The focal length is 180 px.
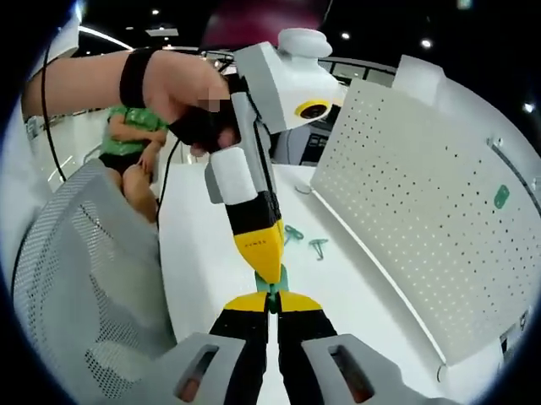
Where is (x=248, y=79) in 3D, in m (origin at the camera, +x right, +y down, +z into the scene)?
(-0.015, -0.081, 0.091)

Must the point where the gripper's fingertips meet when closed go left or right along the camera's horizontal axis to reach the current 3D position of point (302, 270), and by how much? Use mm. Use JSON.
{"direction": "right", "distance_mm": 40}

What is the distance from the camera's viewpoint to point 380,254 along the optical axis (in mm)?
356

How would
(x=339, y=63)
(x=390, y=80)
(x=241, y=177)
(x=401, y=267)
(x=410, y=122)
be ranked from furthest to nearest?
(x=339, y=63) → (x=390, y=80) → (x=401, y=267) → (x=410, y=122) → (x=241, y=177)

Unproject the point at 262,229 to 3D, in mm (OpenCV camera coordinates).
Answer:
(-7, 12, 106)

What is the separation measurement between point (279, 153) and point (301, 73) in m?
2.532

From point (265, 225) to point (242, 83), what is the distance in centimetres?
9.3

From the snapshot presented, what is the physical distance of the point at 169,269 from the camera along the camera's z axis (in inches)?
8.95

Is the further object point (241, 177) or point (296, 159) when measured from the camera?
point (296, 159)

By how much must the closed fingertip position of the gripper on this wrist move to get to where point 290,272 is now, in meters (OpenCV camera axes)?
(0.018, 0.055, 0.165)

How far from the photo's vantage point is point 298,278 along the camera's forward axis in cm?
28.8

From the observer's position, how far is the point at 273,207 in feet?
0.387

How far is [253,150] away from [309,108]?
58 millimetres

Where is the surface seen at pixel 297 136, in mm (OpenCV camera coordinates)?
(324, -957, 2212)

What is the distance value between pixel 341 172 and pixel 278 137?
2239 mm

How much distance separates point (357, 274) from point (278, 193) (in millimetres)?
286

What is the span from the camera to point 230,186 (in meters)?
0.097

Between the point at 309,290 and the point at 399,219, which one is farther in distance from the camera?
the point at 399,219

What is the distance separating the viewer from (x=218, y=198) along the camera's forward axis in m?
0.118

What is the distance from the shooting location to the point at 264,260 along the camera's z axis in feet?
0.370

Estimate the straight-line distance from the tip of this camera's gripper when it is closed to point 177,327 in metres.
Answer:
0.170

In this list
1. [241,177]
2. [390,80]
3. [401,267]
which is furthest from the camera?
[390,80]

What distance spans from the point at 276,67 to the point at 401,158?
1.105 ft

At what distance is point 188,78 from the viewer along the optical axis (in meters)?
0.096

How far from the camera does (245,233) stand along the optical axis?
107 millimetres

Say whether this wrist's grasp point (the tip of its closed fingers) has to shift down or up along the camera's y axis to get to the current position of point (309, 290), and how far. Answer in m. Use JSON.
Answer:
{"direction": "down", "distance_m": 0.083}

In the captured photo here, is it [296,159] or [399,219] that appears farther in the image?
[296,159]
